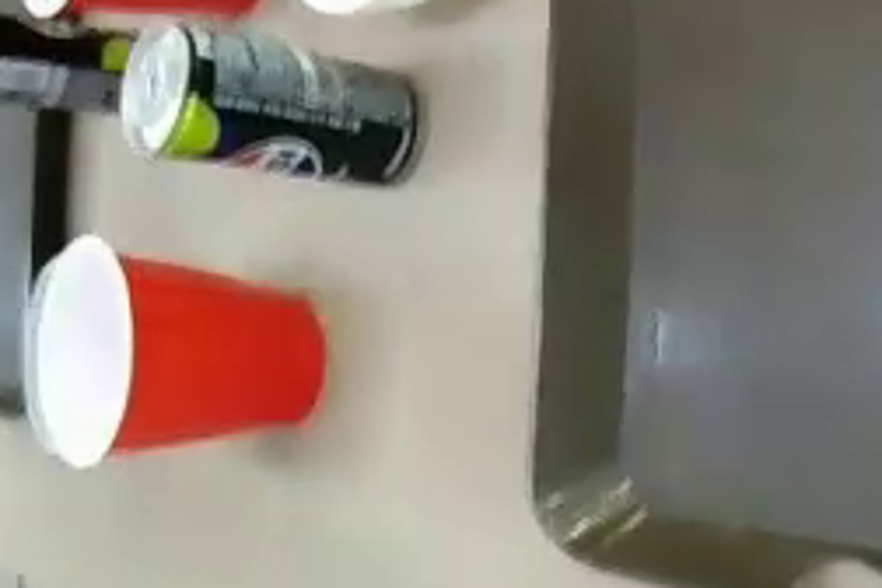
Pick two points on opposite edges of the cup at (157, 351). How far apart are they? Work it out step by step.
Physical size: about 13.8 cm
Endpoints: (26, 351), (323, 351)
Size in the image = 323 - 26 = 297 px
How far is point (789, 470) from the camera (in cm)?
36.4
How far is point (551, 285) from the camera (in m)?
0.41
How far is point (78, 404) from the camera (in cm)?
54.3
